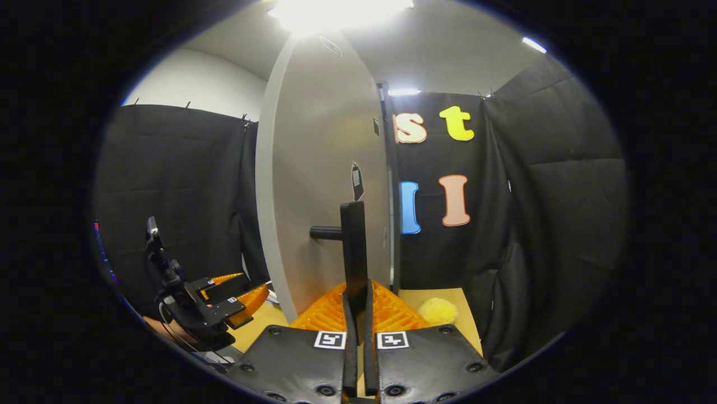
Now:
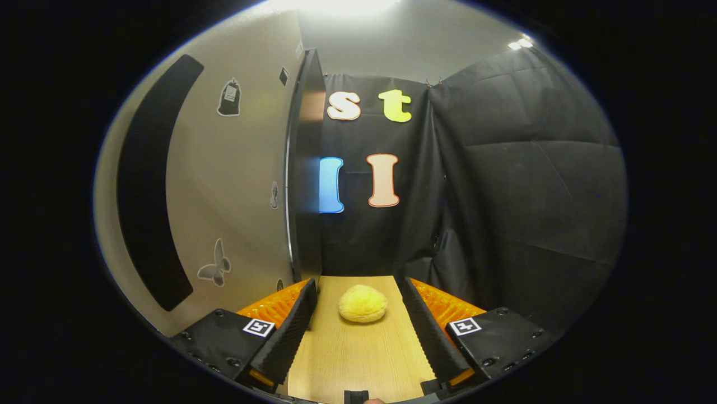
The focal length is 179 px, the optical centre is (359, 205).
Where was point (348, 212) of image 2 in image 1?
[424, 232]
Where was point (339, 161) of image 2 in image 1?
[414, 185]
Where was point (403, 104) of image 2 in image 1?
[464, 121]
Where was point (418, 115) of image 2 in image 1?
[480, 132]
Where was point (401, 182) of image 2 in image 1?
[471, 201]
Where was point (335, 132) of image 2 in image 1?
[406, 155]
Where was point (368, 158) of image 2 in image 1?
[440, 180]
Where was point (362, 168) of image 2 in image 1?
[435, 190]
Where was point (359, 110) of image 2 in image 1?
[425, 132]
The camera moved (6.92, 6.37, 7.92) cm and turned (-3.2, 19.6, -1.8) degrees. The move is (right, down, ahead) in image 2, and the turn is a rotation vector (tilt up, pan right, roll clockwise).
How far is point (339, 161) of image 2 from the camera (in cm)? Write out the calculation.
In image 1: (414, 185)
Lens distortion: too large to triangulate
Depth by eye ≈ 75.0 cm
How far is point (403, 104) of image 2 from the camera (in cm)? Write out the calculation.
In image 1: (464, 121)
Lens distortion: too large to triangulate
Depth by eye ≈ 79.3 cm
